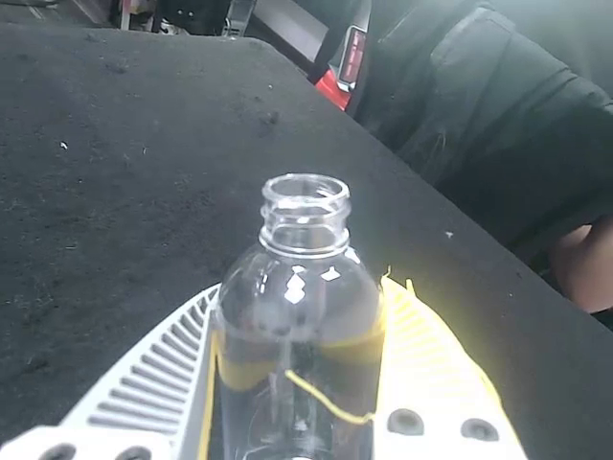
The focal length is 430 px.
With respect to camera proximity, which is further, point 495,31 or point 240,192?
point 495,31

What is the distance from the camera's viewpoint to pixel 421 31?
23.07 inches

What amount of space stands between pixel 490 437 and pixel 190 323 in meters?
0.07

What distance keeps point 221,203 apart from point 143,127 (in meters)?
0.09

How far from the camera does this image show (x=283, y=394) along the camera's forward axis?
0.334 feet

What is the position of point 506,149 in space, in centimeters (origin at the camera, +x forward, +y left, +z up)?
(55.3, -26.6, 9.4)

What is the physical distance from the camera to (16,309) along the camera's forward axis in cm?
20.2

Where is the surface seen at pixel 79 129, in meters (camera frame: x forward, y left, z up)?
(0.303, 0.149, 0.065)

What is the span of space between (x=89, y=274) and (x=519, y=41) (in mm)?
520

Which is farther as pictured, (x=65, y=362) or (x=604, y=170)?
(x=604, y=170)

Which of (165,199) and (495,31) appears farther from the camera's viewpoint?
(495,31)

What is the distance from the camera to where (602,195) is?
546 mm

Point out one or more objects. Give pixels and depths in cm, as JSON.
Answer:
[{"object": "uncapped bottle", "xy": [299, 335], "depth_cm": 10.0}]

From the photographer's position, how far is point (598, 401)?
12.69 inches

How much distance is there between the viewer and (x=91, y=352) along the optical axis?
0.20 meters

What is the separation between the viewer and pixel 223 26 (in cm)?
160.7

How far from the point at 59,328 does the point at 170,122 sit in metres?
0.20

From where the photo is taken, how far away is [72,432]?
72 millimetres
